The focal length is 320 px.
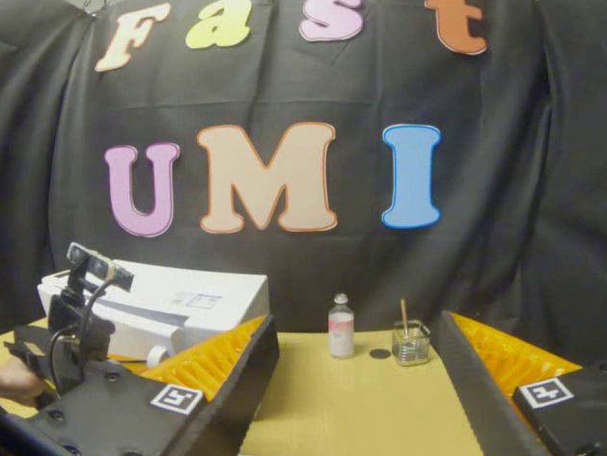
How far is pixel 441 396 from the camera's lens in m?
0.504

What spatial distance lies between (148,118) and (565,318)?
1363mm

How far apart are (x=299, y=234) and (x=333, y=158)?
0.240m

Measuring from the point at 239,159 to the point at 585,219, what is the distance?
36.18 inches

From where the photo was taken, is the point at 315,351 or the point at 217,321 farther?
the point at 315,351

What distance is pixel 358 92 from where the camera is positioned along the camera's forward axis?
0.746 metres

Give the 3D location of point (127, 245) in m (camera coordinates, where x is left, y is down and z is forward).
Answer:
(0.563, 0.082, 0.872)

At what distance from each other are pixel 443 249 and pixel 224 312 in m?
0.600

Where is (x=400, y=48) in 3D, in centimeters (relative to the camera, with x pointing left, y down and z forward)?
(-25.9, -57.2, 70.6)

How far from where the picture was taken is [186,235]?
2.794 feet

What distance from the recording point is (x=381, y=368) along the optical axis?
0.647 m

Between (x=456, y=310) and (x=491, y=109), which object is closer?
(x=491, y=109)

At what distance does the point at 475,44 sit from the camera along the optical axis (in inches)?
25.74

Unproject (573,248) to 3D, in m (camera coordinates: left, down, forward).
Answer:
(-0.670, 0.090, 0.562)

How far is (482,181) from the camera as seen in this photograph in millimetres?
725

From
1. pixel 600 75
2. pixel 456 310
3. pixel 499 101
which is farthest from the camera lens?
pixel 456 310

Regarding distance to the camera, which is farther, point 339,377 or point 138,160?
point 138,160

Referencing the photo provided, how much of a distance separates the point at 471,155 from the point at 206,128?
0.745 metres

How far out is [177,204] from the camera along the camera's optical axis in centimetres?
84.1

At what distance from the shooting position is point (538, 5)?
0.524 metres

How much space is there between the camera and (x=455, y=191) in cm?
76.0

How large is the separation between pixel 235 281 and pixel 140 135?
1.950 ft

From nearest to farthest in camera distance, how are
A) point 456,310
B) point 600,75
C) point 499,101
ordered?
1. point 600,75
2. point 499,101
3. point 456,310
